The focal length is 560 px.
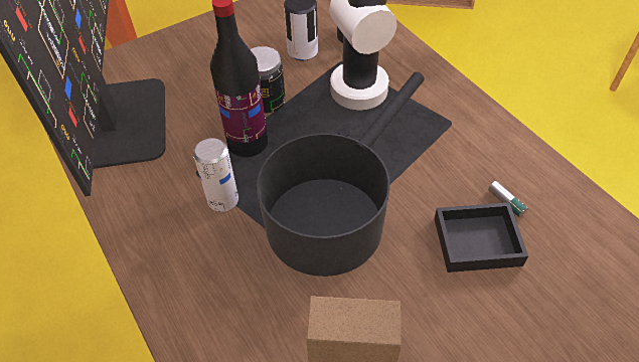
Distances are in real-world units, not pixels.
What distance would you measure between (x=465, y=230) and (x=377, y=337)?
0.57m

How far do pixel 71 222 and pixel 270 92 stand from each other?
4.131 feet

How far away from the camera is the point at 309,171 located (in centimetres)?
96.5

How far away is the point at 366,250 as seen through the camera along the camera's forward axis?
2.810ft

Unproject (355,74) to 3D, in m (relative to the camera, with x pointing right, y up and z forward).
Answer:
(0.068, 0.199, 1.056)

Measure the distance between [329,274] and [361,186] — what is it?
0.17 m

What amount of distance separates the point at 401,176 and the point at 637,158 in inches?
60.64

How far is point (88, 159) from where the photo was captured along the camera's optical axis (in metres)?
0.83

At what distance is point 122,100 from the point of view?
1115 millimetres

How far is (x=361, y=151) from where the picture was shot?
0.90 metres

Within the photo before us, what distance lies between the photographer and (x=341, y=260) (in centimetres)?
83.9

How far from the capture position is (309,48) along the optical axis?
116.8 cm

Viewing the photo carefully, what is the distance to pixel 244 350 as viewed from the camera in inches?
31.47

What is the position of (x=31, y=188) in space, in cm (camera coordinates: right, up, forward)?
(-106.9, -2.8, 208.3)

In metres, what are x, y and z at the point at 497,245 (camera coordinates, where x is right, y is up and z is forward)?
(0.285, -0.104, 0.896)

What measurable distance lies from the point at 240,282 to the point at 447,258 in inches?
12.74

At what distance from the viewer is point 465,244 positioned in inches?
35.37
